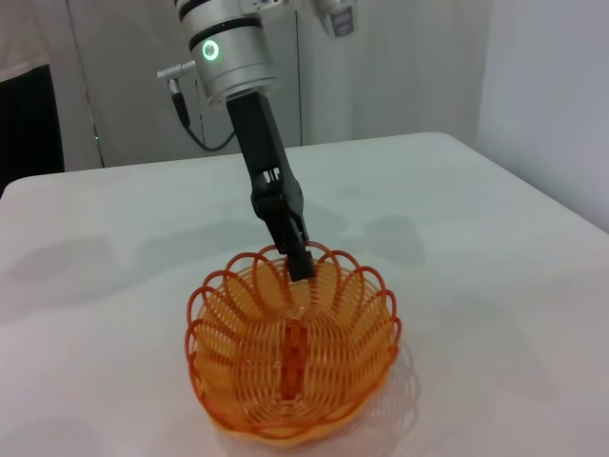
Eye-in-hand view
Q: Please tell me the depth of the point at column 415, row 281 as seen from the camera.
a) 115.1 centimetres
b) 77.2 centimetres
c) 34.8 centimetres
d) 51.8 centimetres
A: d
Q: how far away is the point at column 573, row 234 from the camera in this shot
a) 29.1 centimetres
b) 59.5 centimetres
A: b
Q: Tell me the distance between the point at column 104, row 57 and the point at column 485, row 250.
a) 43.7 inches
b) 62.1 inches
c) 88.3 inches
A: b
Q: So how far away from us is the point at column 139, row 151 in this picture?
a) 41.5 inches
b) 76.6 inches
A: b
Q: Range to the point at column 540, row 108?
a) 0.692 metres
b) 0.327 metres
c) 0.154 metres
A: a
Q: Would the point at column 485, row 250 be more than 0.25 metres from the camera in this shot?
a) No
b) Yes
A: b
